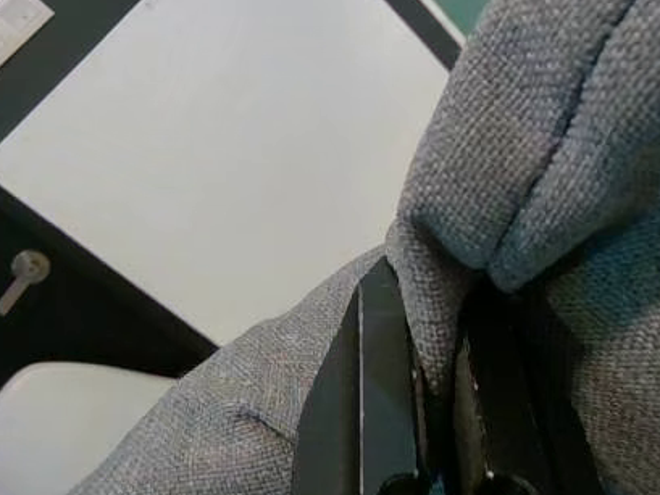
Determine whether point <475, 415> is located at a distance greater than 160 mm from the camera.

No.

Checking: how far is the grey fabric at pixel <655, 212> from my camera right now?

About 67 mm.

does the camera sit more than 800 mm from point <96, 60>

Yes.

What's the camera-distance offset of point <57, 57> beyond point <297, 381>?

About 927 mm.

